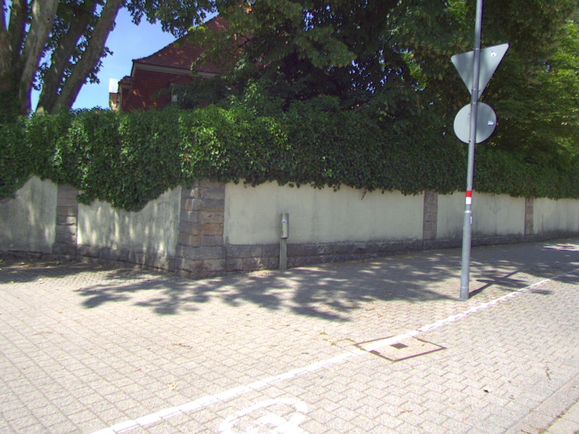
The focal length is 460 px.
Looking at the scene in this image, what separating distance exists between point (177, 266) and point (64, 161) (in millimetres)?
3944

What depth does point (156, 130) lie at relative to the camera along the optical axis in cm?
867

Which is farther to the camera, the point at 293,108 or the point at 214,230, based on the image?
the point at 293,108

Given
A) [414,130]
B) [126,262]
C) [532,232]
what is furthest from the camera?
[532,232]

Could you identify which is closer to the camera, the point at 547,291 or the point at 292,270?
the point at 547,291

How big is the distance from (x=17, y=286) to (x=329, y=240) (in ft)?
19.8

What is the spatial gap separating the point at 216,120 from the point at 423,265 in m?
5.08

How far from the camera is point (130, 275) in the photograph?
827 centimetres

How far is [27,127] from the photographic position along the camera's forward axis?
34.4 feet

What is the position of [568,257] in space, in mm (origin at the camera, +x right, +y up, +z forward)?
(6692, -928, 11644)

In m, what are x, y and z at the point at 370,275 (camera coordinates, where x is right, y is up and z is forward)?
(1.45, -1.02, 8.45)

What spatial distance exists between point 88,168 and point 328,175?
527 cm

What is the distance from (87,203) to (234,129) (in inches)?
169

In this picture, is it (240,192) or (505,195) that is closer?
(240,192)

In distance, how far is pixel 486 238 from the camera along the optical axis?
13864mm

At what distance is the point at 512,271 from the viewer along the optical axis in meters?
9.10

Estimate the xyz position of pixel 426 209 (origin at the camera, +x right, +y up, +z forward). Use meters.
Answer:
(3.46, 0.20, 11.95)

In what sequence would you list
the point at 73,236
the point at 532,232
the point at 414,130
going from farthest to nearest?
the point at 532,232 > the point at 414,130 > the point at 73,236

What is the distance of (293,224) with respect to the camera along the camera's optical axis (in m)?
9.38

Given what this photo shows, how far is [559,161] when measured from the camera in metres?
17.4

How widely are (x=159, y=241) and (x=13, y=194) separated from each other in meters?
4.32

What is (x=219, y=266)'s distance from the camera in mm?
8291

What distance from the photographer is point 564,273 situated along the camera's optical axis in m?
9.17
